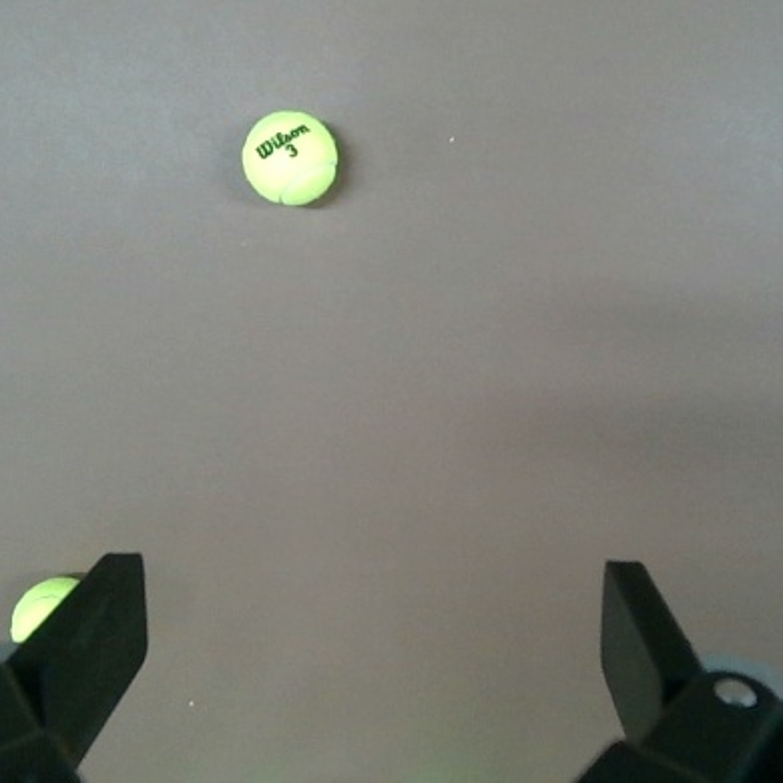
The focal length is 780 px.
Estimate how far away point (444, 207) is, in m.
0.619
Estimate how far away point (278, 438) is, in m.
0.644
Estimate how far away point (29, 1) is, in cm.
59.6
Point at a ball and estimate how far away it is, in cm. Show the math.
Position in the image: (290, 149)
Endpoints: (243, 158), (336, 158)
Size in pixels = 336 - 243 = 93 px
Actual size ≈ 6.6 cm
Distance = focal length · actual size / size in pixels = 780 · 6.6 / 93 = 55.4 cm
